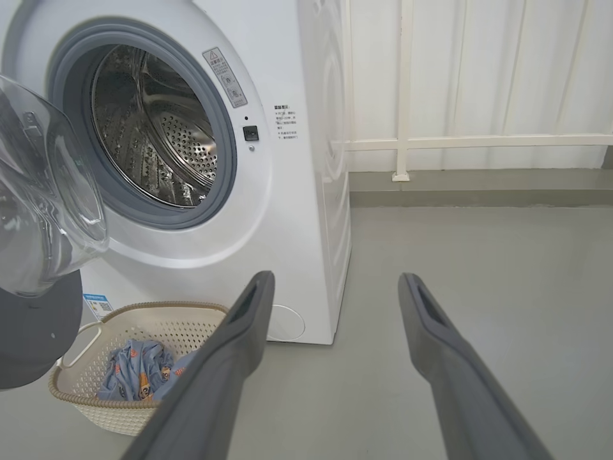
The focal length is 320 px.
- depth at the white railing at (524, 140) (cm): 110.1
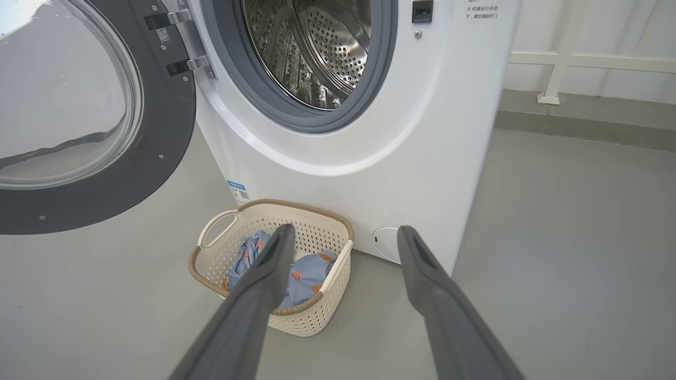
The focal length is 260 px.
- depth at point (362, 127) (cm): 40.5
